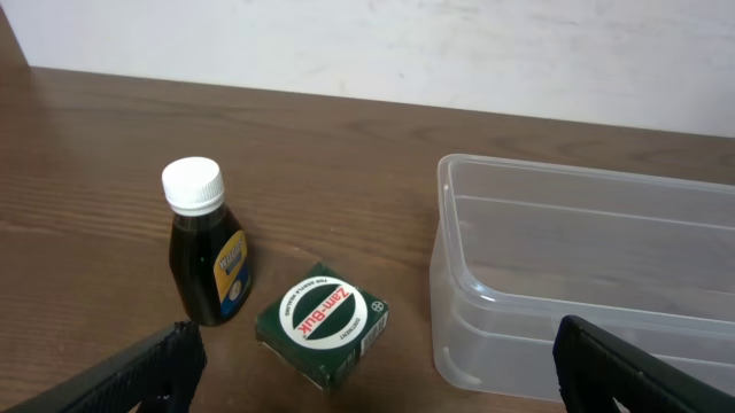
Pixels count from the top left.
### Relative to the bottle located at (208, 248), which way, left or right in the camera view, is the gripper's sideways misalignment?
right

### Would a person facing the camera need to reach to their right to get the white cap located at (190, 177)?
yes

